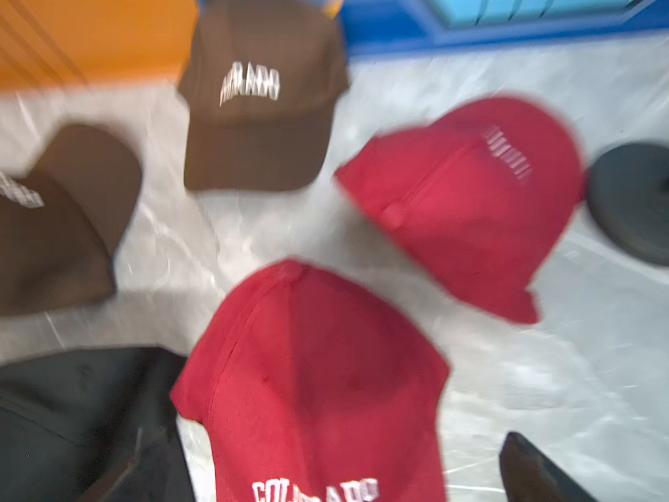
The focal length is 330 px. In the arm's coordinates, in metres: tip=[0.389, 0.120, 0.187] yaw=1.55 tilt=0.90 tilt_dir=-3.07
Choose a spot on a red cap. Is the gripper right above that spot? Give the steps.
Red cap: at (317, 383)
Going straight down, the gripper lands at: (357, 438)
Gap right in the picture: about -0.023 m
Gap up in the picture: about 0.027 m
Picture right, in the arm's axes = (cos(yaw), sin(yaw)) = (cos(1.55), sin(1.55)) = (0.021, 1.000)
Picture up, in the arm's axes = (-sin(yaw), cos(yaw)) = (-1.000, 0.021)
Move = gap right * picture right + gap up * picture up = -0.023 * (0.021, 1.000) + 0.027 * (-1.000, 0.021) = (-0.027, -0.022) m
Target = tip + move = (0.389, 0.120) + (-0.027, -0.022) = (0.362, 0.098) m
Length of the move = sqrt((-0.027)^2 + (-0.022)^2) = 0.035 m
Lined up (within 0.02 m)? 0.035 >= 0.02, so no
